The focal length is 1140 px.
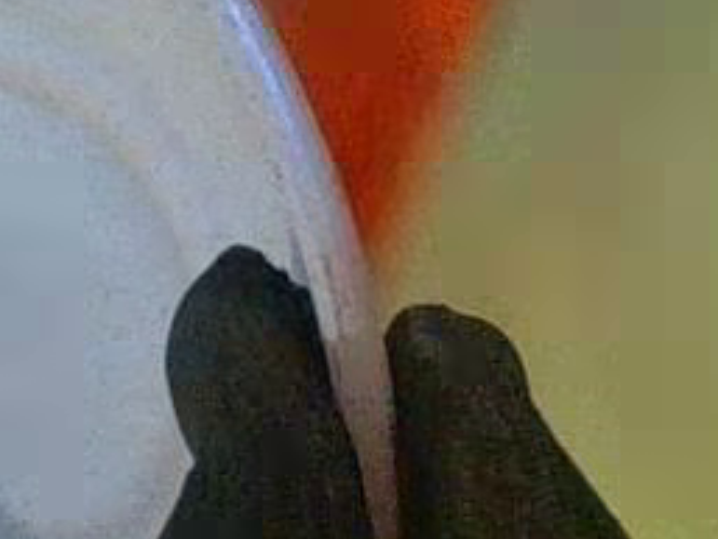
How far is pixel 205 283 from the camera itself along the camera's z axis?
9.1 cm

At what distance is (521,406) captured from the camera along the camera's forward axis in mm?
79

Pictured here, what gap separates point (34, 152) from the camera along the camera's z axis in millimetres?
134

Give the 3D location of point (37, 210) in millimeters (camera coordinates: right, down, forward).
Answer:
(-40, -7, 137)

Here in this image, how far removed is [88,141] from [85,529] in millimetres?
52

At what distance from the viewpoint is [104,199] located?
0.131 m

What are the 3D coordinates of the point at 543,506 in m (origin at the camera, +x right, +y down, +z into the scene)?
(0.011, 0.015, 0.071)

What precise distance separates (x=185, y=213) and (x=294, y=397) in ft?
0.164

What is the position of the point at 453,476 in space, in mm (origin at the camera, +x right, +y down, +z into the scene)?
(6, 13, 73)

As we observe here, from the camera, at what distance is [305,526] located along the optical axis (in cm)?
6.7

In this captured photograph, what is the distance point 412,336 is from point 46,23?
0.205 feet

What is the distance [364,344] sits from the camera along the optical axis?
0.081 m

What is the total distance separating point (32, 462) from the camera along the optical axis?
0.146 metres

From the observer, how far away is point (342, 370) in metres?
0.080

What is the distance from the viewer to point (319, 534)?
0.067 metres
